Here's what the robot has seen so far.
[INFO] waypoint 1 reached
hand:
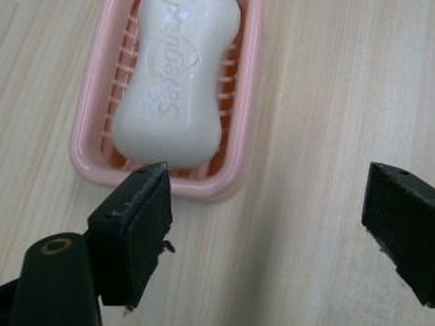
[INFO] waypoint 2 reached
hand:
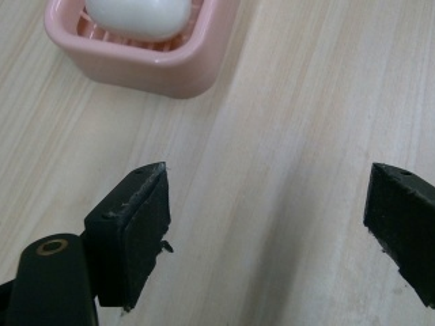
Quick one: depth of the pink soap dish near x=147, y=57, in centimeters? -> 13.9 centimetres
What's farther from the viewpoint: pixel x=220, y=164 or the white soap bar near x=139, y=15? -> pixel x=220, y=164
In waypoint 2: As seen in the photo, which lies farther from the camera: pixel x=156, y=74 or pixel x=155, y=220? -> pixel x=156, y=74
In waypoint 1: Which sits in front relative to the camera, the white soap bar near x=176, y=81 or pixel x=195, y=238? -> the white soap bar near x=176, y=81
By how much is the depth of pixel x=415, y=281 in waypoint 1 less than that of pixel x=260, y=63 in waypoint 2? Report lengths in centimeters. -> 9.5 centimetres
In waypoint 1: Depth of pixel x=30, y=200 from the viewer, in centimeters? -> 17.9 centimetres
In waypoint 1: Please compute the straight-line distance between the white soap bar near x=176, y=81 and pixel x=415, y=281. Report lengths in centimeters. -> 11.2 centimetres
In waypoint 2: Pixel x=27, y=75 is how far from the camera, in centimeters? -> 18.4 centimetres
